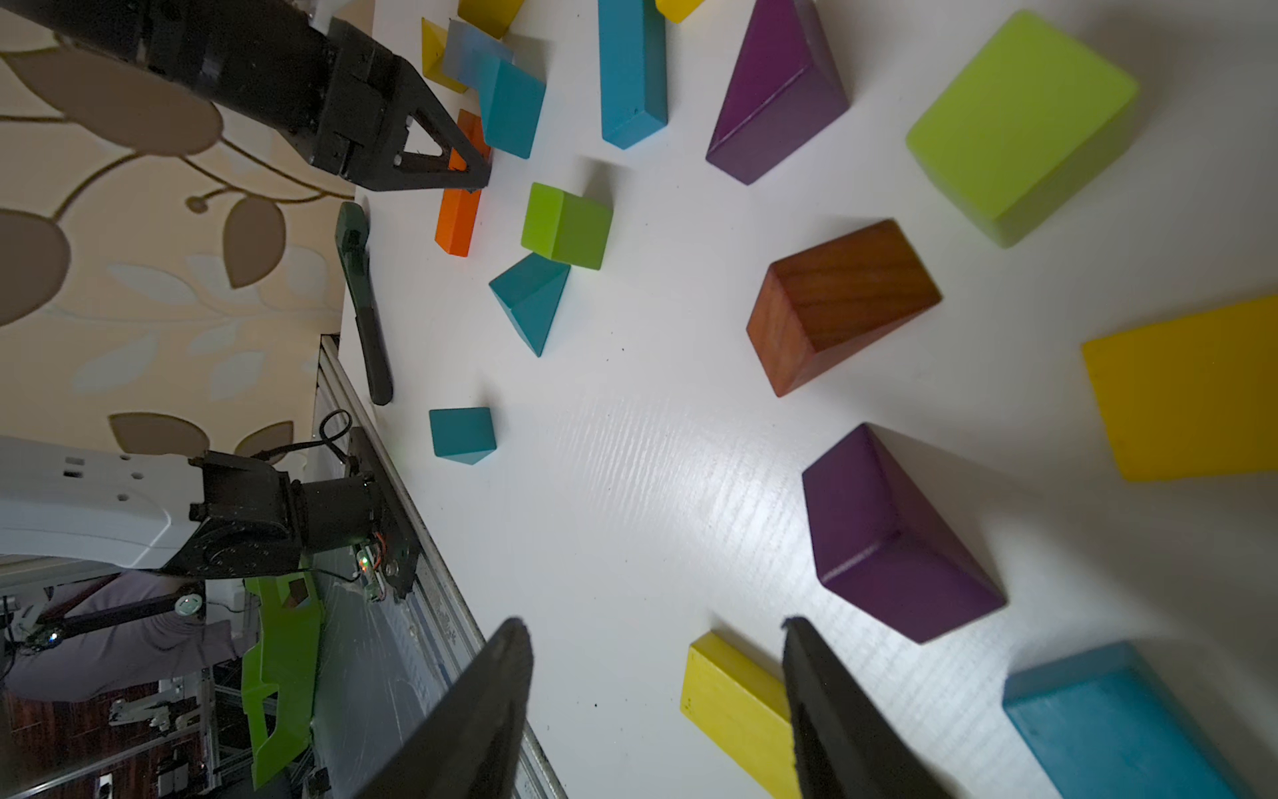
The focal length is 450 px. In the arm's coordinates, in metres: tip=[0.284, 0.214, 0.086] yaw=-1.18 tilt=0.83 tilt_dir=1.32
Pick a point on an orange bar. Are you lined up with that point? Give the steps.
Orange bar: at (459, 206)
Spot straight below the gripper: (806, 546)
Gap right in the image ≈ -0.241 m
Gap up in the image ≈ 0.168 m
Image right, in the arm's axes = (cos(yaw), sin(yaw)) = (cos(-1.18), sin(-1.18)) = (0.381, -0.925)
Image up, in the arm's axes = (-sin(yaw), cos(yaw)) = (0.925, 0.381)
Move = gap right × image right + gap up × image up = -0.241 × (0.381, -0.925) + 0.168 × (0.925, 0.381) = (0.064, 0.287) m
New position = tip + move = (0.284, 0.214) + (0.064, 0.287) = (0.348, 0.501) m
Distance to move = √(0.064² + 0.287²) = 0.294 m
Lined up (within 0.02 m)? 0.294 ≥ 0.02, so no
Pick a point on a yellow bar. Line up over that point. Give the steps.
Yellow bar: at (1173, 411)
Spot straight below the gripper: (806, 546)
Gap right in the image ≈ 0.082 m
Gap up in the image ≈ 0.047 m
Image right, in the arm's axes = (cos(yaw), sin(yaw)) = (cos(-1.18), sin(-1.18)) = (0.381, -0.925)
Image up, in the arm's axes = (-sin(yaw), cos(yaw)) = (0.925, 0.381)
Move = gap right × image right + gap up × image up = 0.082 × (0.381, -0.925) + 0.047 × (0.925, 0.381) = (0.075, -0.058) m
New position = tip + move = (0.284, 0.214) + (0.075, -0.058) = (0.359, 0.156) m
Distance to move = √(0.075² + (-0.058)²) = 0.095 m
Lined up already (within 0.02 m)? 0.095 ≥ 0.02, so no
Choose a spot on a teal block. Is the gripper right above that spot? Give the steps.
Teal block: at (526, 287)
Spot straight below the gripper: (806, 546)
Gap right in the image ≈ -0.147 m
Gap up in the image ≈ 0.102 m
Image right, in the arm's axes = (cos(yaw), sin(yaw)) = (cos(-1.18), sin(-1.18)) = (0.381, -0.925)
Image up, in the arm's axes = (-sin(yaw), cos(yaw)) = (0.925, 0.381)
Move = gap right × image right + gap up × image up = -0.147 × (0.381, -0.925) + 0.102 × (0.925, 0.381) = (0.038, 0.175) m
New position = tip + move = (0.284, 0.214) + (0.038, 0.175) = (0.322, 0.389) m
Distance to move = √(0.038² + 0.175²) = 0.179 m
Lined up (within 0.02 m)? 0.179 ≥ 0.02, so no
